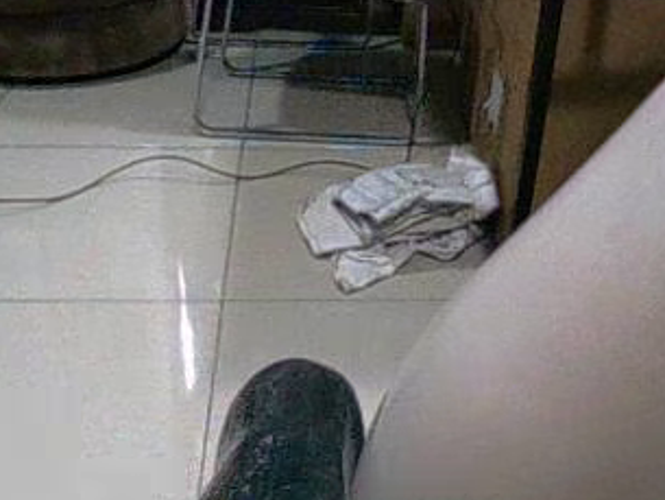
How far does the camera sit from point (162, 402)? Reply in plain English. It's roughly 1.05 m from the lens.
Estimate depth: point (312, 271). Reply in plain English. Estimated at 1.30 m.
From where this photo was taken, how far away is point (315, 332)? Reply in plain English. 1.17 m or so.
